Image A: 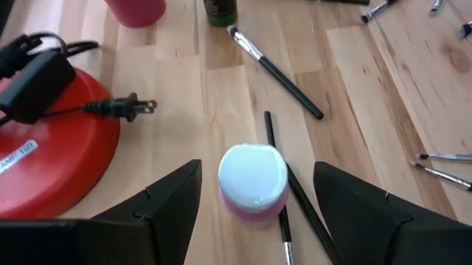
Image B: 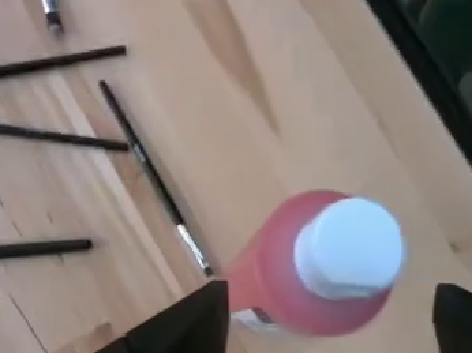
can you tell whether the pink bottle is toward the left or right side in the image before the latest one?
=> Left.
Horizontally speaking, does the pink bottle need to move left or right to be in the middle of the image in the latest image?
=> Left.
